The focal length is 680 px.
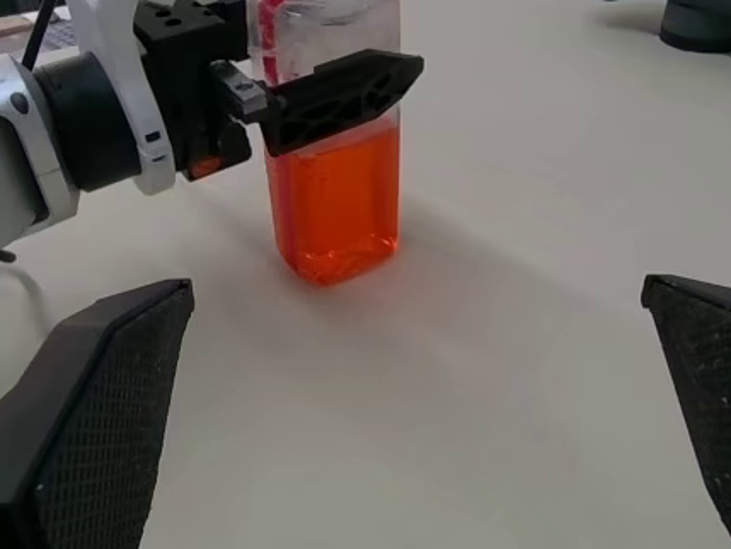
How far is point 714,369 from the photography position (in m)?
0.086

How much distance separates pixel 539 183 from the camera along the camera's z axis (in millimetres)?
393

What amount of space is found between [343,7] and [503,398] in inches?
6.46

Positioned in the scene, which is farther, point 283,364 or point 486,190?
point 486,190

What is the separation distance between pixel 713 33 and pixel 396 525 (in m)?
0.497

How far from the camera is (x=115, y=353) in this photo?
2.95 inches

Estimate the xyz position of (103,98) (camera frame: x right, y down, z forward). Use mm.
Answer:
(-94, -64, 237)

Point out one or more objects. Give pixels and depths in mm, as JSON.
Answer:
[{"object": "orange drink", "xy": [331, 210], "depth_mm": 308}]

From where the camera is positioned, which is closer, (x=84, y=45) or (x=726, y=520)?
(x=726, y=520)

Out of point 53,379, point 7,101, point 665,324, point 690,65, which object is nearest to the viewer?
point 53,379

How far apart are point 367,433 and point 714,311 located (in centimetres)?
18.2

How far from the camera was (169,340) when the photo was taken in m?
0.092

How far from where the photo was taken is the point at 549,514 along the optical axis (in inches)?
8.92

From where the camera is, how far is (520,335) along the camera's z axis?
29.4 centimetres

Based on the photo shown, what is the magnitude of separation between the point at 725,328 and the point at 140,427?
73 millimetres

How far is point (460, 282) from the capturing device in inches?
12.75

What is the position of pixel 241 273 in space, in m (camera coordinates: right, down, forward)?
(-0.061, 0.000, 0.331)

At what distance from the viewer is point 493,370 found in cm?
27.8
